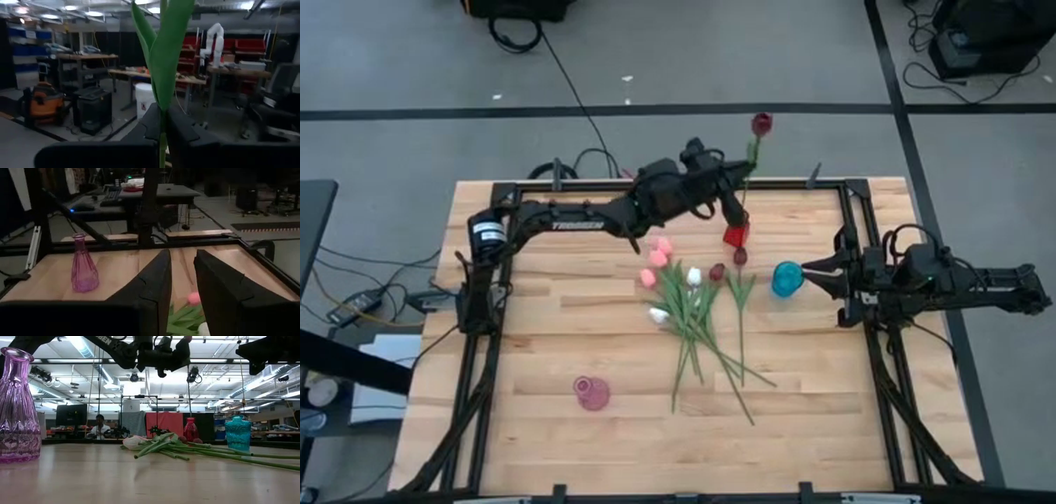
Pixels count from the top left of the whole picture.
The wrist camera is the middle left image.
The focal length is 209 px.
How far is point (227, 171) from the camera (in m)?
0.219
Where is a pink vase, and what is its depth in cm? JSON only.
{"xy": [83, 271], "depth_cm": 52.6}
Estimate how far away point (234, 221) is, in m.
3.868
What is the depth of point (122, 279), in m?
0.575
